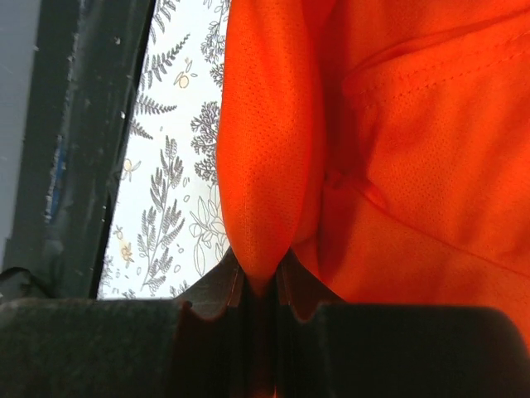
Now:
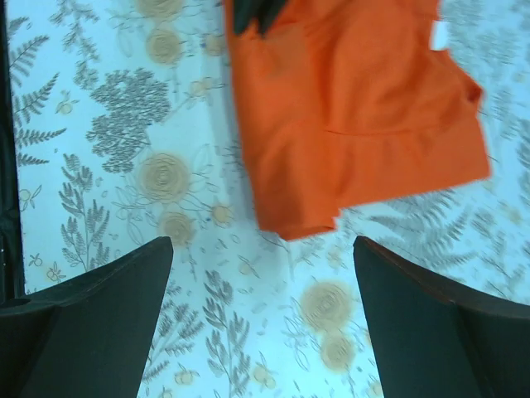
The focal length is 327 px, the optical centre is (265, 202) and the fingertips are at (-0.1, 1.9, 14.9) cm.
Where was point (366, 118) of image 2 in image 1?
out of view
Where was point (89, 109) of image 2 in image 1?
[204, 88]
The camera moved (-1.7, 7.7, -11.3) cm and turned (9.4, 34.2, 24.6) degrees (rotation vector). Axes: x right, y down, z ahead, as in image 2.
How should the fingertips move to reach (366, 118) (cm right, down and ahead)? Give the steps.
Same point in image 1: out of view, so can't triangulate
Depth: about 27.1 cm
Right of the camera = (x - centre x) * depth / focal length = (366 - 265) * 27.1 / 327 = 8.4 cm
Down from the camera = (y - centre y) * depth / focal length = (118 - 202) * 27.1 / 327 = -7.0 cm
Offset = (right, down, depth) - fingertips = (8.4, -7.0, 27.1) - (-0.1, 1.9, 14.9) = (8.5, -8.9, 12.2) cm
Between the fingers? no
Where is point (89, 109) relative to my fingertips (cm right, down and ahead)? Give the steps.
Same point in image 1: (204, 88)
Lens distortion: small
Without the rotation = (204, 88) rotated by (-9.4, -34.2, -24.6) degrees = (-98, 212)
Shift in x = -98 - 89 = -187 px
Pixels from centre = -98 - 265 = -363 px
Depth = (focal length * move right - pixels from centre * move ahead) / shift = (327 * (-1.7) - (-363) * (-11.3)) / (-187) = (-555.9 - 4101.9) / (-187) = -4657.8 / (-187) = 24.9 cm
Right of the camera: about -13.5 cm
Down from the camera: about -7.2 cm
Offset = (right, down, depth) - fingertips = (-13.5, -7.2, 24.9) - (-0.1, 1.9, 14.9) = (-13.4, -9.1, 10.0) cm
Between the fingers? no
